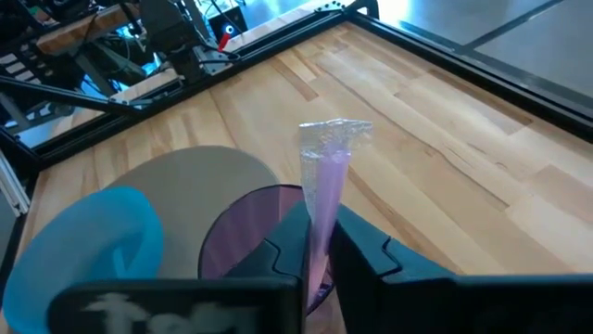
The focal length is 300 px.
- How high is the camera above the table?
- 30.9 cm
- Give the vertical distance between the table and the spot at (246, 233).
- 13.9 cm
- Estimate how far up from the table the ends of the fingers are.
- 21.6 cm
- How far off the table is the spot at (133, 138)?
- 0.0 cm
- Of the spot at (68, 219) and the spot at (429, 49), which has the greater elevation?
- the spot at (68, 219)
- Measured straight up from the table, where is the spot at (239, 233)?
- 14.2 cm
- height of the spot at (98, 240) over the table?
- 2.0 cm
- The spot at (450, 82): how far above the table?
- 0.0 cm
